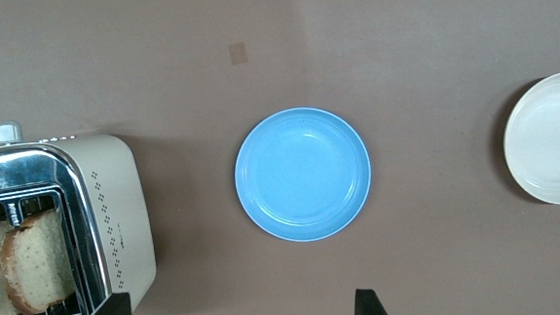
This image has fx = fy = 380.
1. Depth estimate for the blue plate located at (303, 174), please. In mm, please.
570 mm
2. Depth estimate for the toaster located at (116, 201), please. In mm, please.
459 mm
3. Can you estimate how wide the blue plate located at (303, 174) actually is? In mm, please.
201 mm
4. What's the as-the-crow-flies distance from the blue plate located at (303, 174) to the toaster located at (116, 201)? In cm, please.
26.4 cm
